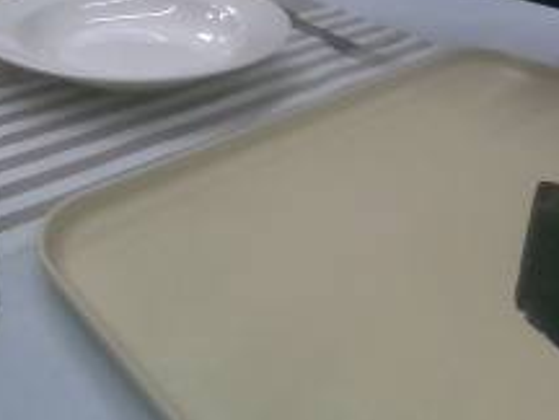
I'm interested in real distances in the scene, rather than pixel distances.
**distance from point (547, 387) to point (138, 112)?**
approx. 23.8 centimetres

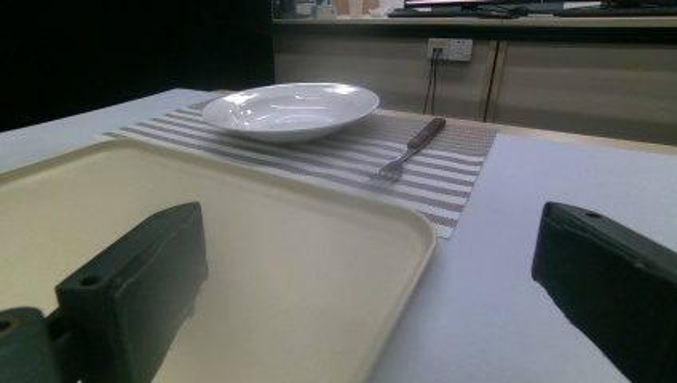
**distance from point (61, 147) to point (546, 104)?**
approx. 147.2 centimetres

